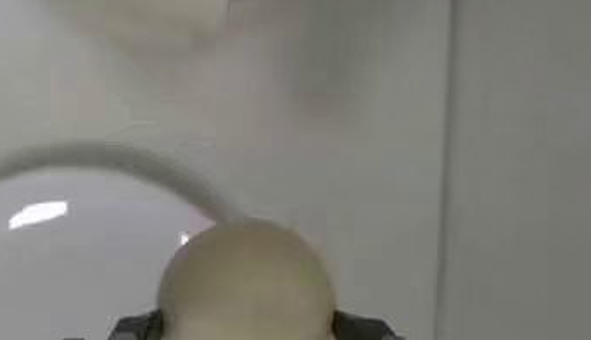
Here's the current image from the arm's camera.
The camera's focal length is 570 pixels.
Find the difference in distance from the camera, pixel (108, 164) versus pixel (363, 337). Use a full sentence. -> From the camera, pixel (108, 164) is more distant than pixel (363, 337) by 26 cm.
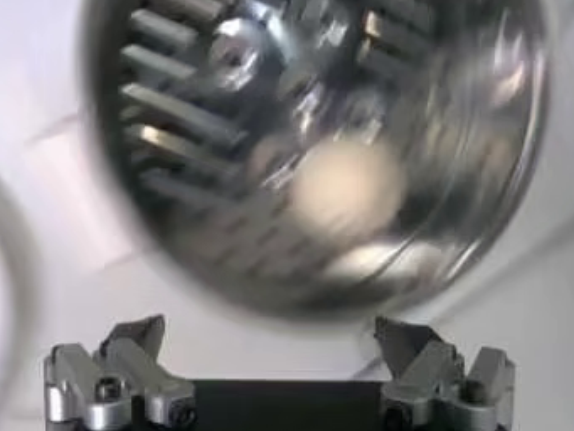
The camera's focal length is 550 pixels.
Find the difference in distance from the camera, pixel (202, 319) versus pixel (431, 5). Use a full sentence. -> From the camera, pixel (202, 319) is more distant than pixel (431, 5) by 8 cm.
